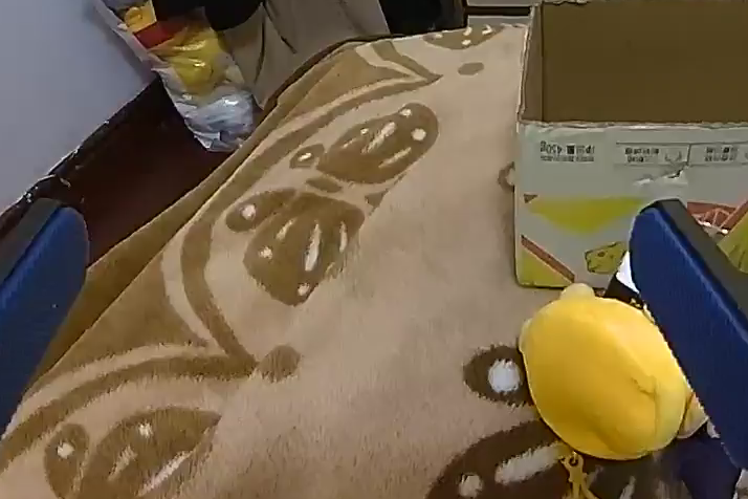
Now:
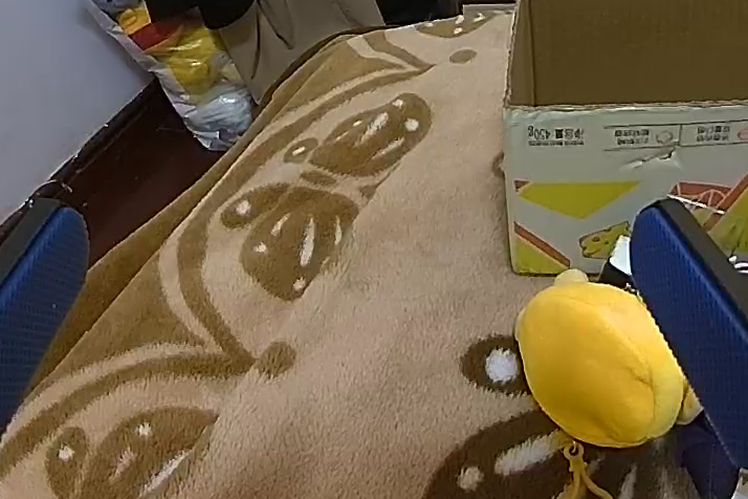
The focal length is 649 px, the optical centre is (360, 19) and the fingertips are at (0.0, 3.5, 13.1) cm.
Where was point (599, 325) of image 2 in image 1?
[604, 338]
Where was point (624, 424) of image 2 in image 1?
[626, 435]
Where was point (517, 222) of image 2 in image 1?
[523, 235]
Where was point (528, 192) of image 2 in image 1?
[536, 205]
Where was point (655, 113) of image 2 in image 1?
[665, 132]
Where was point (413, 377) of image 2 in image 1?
[416, 386]
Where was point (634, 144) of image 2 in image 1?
[643, 162]
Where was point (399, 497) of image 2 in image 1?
out of view
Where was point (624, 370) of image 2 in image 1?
[628, 381]
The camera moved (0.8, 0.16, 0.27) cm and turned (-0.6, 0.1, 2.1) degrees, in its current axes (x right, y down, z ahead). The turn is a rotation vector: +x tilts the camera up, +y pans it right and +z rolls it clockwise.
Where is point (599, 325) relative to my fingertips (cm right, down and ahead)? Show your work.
Same point in image 1: (604, 338)
Lens distortion: too large to triangulate
Depth ≈ 21.4 cm
Right of the camera ≈ 9.1 cm
Down from the camera ≈ 11.6 cm
From the fingertips = (right, down, depth) − fingertips = (9.1, 11.6, 21.4) − (0.0, 3.5, 13.1) = (9.1, 8.1, 8.3) cm
Is that point where the fingertips would close? no
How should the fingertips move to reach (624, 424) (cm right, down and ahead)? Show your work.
Same point in image 1: (626, 435)
Lens distortion: too large to triangulate
Depth ≈ 19.8 cm
Right of the camera ≈ 10.2 cm
Down from the camera ≈ 15.6 cm
From the fingertips = (right, down, depth) − fingertips = (10.2, 15.6, 19.8) − (0.0, 3.5, 13.1) = (10.2, 12.1, 6.7) cm
Is that point where the fingertips would close? no
